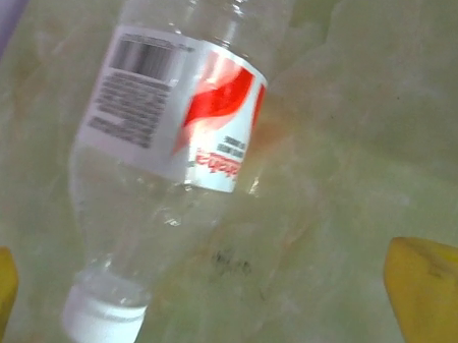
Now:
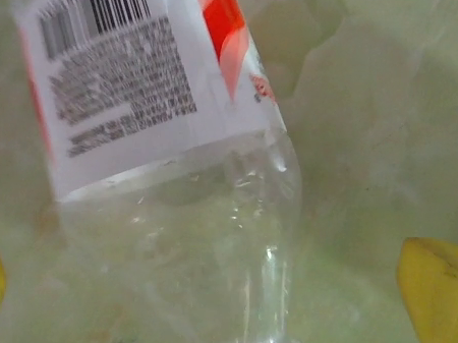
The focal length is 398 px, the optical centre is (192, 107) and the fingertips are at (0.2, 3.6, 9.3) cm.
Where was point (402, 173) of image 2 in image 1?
[425, 80]
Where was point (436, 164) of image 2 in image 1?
[453, 66]
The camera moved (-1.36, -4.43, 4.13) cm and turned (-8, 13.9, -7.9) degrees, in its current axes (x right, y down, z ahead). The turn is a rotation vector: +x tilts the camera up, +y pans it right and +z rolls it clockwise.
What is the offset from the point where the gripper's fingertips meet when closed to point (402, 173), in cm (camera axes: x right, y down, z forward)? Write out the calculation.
Same point in image 1: (425, 80)
Lens distortion: small
Without the rotation = (425, 80) rotated by (8, -13.9, 7.9) degrees = (317, 52)
Shift in y = 52 − 173 = -121 px
Pixels from centre = 52 − 107 = -55 px
Depth = (focal length × move down − pixels from centre × move ahead) / shift = (398 × (-4.43) − (-55) × 4.13) / (-121) = (-1763.14 − (-227.15)) / (-121) = -1535.99 / (-121) = 12.7 cm
Right of the camera = (x − centre x) × depth / focal length = (402 − 192) × 12.7 / 398 = 6.7 cm
Down from the camera = (y − centre y) × depth / focal length = (173 − 107) × 12.7 / 398 = 2.1 cm
From the fingertips = (right, down, depth) − fingertips = (6.7, 2.1, 12.7) − (0.2, 3.6, 9.3) = (6.5, -1.5, 3.4) cm
Would closing now pinch that exact spot? no
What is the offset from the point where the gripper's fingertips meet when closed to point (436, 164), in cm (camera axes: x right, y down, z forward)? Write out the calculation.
Same point in image 1: (453, 66)
Lens distortion: small
Without the rotation = (453, 66) rotated by (8, -13.9, 7.9) degrees = (341, 44)
Shift in y = 44 − 164 = -120 px
Pixels from centre = 44 − 107 = -63 px
Depth = (focal length × move down − pixels from centre × move ahead) / shift = (398 × (-4.43) − (-63) × 4.13) / (-120) = (-1763.14 − (-260.19)) / (-120) = -1502.95 / (-120) = 12.5 cm
Right of the camera = (x − centre x) × depth / focal length = (436 − 192) × 12.5 / 398 = 7.7 cm
Down from the camera = (y − centre y) × depth / focal length = (164 − 107) × 12.5 / 398 = 1.8 cm
From the fingertips = (right, down, depth) − fingertips = (7.7, 1.8, 12.5) − (0.2, 3.6, 9.3) = (7.5, -1.8, 3.2) cm
Would closing now pinch that exact spot? no
